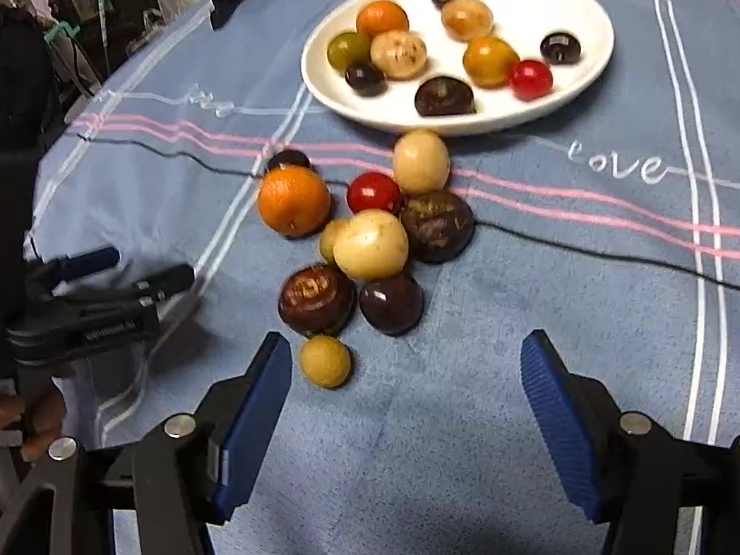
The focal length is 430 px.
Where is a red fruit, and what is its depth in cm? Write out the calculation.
Pixel: (374, 192)
Opposite edges: (347, 192), (402, 192)
Span in the image = 402 - 347 = 55 px
Actual span: about 3.3 cm
Distance = focal length * actual span / span in the image = 430 * 3.3 / 55 = 25.8 cm
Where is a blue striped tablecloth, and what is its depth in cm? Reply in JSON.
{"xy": [731, 332], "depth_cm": 17.1}
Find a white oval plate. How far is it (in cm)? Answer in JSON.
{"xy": [584, 10], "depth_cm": 31.8}
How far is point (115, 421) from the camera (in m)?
0.209
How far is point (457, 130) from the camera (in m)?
0.264
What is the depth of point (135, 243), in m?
0.301
